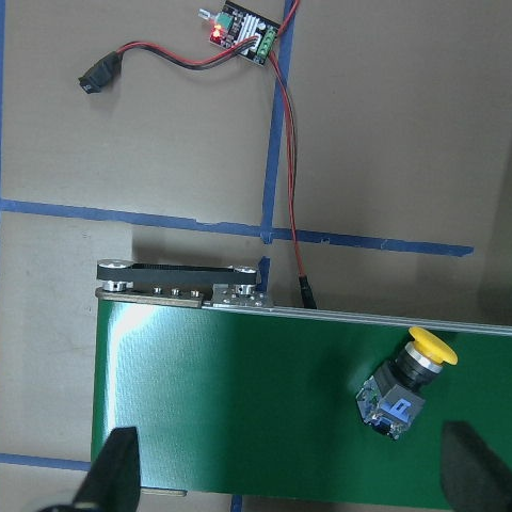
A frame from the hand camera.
[request] I need the approach-axis distance from the fingertips to the yellow button at [428, 344].
[A] 114 millimetres
[B] 188 millimetres
[reply] [B]
[request] How far should you strafe to line up with the yellow button at [428, 344]?
[A] right: 114 millimetres
[B] left: 114 millimetres
[reply] [A]
